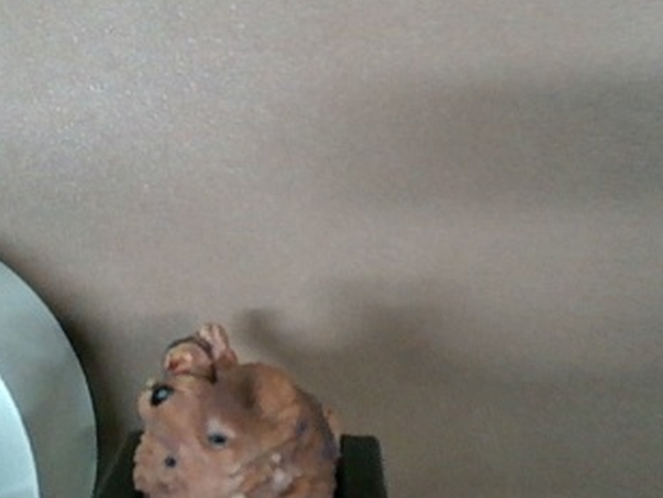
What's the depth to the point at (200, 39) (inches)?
Its depth is about 7.8 in.
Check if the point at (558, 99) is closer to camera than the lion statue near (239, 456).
nope
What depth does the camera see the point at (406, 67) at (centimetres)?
19.6 cm, roughly.
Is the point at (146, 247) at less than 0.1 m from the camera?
nope
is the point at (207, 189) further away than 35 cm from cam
nope
